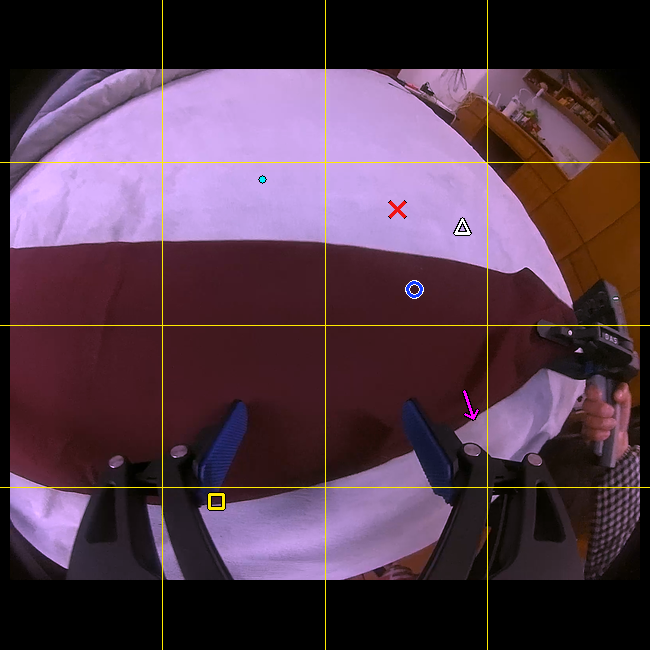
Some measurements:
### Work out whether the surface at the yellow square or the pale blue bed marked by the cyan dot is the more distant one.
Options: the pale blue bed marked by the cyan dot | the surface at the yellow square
the pale blue bed marked by the cyan dot

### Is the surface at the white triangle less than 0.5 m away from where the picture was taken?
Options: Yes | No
Yes

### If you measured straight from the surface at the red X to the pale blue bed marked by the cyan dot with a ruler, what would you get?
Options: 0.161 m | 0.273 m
0.161 m

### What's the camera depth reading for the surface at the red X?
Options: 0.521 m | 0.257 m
0.257 m

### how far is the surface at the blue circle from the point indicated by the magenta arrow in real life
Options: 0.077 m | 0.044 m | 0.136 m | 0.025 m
0.136 m

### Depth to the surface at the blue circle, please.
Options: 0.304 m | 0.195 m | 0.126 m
0.195 m

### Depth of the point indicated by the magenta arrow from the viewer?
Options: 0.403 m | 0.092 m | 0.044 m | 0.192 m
0.192 m

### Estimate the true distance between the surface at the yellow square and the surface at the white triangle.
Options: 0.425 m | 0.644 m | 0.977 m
0.425 m

